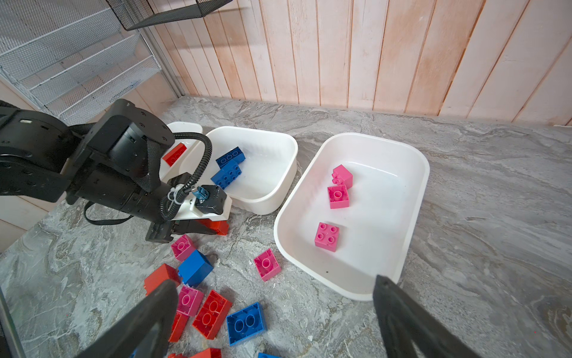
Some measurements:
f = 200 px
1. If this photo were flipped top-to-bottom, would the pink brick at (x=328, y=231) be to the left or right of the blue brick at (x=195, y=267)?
Right
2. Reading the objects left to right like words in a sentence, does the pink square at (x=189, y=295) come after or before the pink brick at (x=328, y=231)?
Before
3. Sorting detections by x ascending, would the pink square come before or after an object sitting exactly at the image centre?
Before
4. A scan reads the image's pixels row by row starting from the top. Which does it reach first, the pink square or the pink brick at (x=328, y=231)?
The pink brick
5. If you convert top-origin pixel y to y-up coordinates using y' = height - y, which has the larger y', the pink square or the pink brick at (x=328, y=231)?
The pink brick
